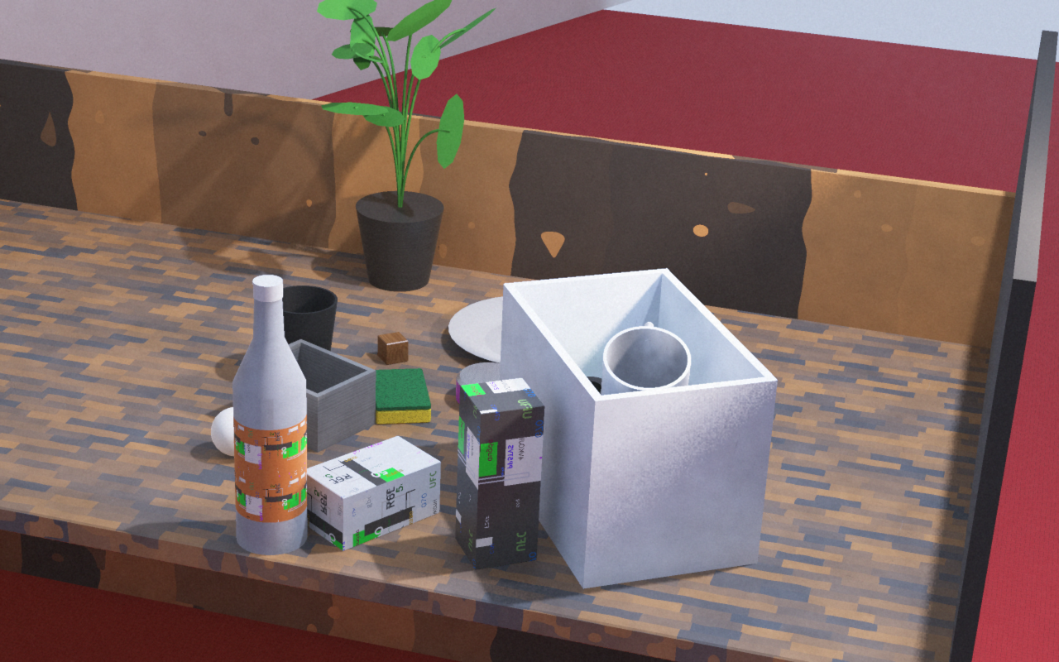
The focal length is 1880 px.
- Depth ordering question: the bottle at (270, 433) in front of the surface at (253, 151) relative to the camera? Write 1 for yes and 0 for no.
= 1
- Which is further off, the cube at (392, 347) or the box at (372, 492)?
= cube
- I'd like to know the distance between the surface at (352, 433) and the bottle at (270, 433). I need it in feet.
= 1.0
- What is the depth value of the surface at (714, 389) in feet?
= 6.3
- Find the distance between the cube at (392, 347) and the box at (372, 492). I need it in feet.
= 1.4
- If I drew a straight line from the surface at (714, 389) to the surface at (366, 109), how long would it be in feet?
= 2.6
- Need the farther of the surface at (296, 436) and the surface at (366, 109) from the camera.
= surface at (366, 109)
